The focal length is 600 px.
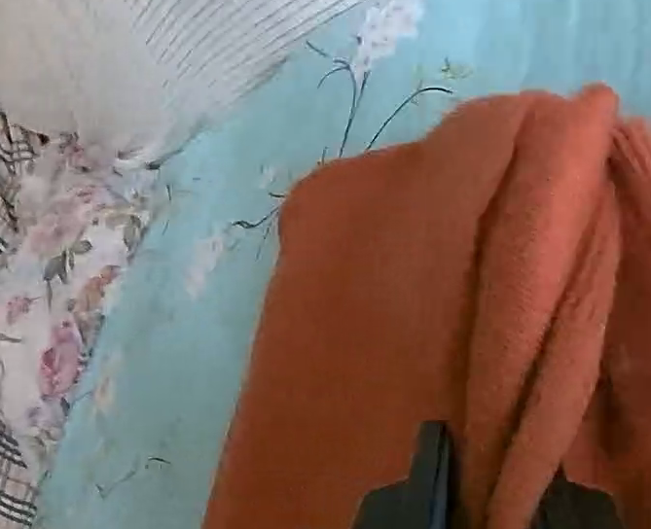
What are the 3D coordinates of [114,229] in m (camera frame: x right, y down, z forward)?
(-0.265, -0.044, 0.717)

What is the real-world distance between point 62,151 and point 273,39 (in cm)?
50.4

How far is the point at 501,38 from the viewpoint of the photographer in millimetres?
263

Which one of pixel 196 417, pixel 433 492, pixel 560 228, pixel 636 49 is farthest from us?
pixel 196 417

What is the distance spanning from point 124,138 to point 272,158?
361mm

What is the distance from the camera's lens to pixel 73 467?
0.607 metres

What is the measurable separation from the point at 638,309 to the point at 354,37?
1.001 ft

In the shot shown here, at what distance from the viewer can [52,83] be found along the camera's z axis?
25.27 inches

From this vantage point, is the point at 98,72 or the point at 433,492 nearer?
the point at 433,492

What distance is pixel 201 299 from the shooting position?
45.1 cm

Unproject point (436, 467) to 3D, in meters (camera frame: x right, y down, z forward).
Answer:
(0.017, 0.034, 0.095)

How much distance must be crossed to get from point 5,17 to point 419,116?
52.9 centimetres

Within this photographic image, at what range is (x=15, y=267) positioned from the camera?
0.743 metres

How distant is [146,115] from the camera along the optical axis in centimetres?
62.9

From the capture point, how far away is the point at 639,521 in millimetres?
102

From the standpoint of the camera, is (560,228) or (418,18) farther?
(418,18)

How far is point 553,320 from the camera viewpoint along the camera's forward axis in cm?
10.8

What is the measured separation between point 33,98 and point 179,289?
0.400 m

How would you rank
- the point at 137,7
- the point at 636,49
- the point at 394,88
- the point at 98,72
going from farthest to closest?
the point at 98,72, the point at 137,7, the point at 394,88, the point at 636,49

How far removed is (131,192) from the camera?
737mm

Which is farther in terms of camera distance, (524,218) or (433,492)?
(524,218)

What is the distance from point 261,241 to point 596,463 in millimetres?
303

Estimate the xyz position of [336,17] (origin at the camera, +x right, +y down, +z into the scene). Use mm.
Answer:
(0, -171, 399)
